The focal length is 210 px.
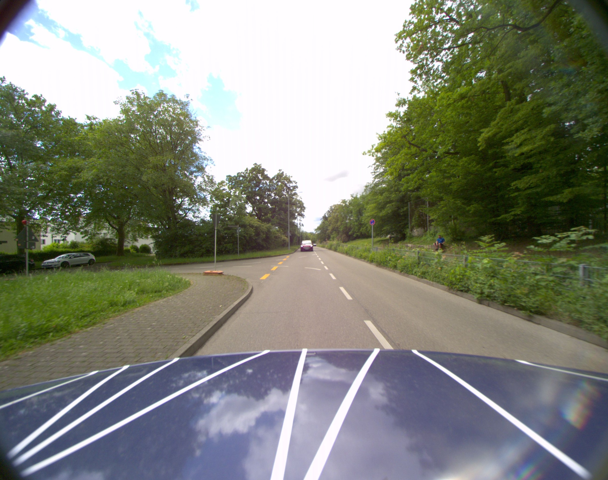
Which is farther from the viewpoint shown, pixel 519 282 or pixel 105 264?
pixel 105 264

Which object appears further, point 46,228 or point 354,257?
point 46,228

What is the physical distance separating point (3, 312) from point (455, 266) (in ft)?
33.6

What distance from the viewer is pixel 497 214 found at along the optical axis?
41.4 feet

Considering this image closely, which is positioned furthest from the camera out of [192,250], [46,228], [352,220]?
[352,220]

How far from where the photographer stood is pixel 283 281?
30.5 ft

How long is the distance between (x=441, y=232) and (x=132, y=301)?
20.3 meters

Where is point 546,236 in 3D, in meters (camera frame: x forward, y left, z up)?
(12.48, -14.13, 0.32)

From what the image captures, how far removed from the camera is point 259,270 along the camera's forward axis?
1332 cm

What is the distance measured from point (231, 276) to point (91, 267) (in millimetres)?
21426

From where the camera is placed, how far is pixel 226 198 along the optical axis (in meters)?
30.3

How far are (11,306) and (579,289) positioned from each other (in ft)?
34.4

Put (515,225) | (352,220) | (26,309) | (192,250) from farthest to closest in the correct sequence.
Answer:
(352,220)
(192,250)
(515,225)
(26,309)

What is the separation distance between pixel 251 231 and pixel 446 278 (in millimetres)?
20475

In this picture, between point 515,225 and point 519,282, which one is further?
point 515,225

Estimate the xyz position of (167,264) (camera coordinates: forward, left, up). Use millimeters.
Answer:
(18998, 12280, -1931)

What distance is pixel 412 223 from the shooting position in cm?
2385

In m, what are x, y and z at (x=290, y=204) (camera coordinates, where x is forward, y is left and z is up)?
(36.16, 2.47, 6.41)

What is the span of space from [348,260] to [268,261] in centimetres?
680

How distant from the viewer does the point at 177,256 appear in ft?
73.1

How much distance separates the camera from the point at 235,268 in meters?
15.1

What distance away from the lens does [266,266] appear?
15.3 metres

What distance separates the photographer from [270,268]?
1423cm
